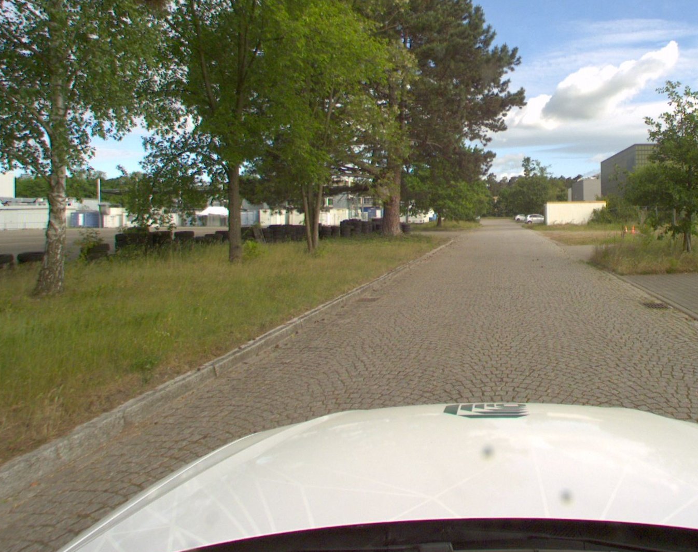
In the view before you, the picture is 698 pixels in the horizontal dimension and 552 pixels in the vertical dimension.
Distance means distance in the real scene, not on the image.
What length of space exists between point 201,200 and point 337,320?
26.7 ft

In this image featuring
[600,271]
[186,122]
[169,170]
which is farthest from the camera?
[169,170]

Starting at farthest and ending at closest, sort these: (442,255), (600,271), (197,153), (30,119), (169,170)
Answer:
(442,255) > (169,170) > (197,153) > (600,271) > (30,119)

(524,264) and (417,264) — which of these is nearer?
(524,264)

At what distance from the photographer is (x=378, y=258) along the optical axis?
52.8 feet

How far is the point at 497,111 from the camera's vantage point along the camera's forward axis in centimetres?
2802

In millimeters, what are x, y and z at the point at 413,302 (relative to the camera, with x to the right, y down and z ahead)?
(1275, 503, 9769)

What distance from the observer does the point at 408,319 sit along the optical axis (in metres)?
7.88

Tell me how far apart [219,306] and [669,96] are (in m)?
13.7

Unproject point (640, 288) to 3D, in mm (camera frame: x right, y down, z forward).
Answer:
(6426, 360, 10108)

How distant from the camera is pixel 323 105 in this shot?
16.9 metres

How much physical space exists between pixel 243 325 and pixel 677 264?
35.9 ft

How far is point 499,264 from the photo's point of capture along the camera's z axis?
51.7 feet

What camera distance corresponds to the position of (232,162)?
12954mm

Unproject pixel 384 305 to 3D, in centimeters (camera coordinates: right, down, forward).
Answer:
(72, 53, 964)

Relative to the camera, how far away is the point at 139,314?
7473 millimetres

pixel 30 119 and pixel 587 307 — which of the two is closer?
pixel 587 307

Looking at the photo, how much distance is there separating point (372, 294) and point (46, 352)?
6616 mm

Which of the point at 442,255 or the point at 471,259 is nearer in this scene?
the point at 471,259

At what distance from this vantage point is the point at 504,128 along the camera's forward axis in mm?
27725

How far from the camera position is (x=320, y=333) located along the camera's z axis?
7646 millimetres

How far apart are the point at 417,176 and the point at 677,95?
38913 mm

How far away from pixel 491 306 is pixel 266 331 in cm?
370
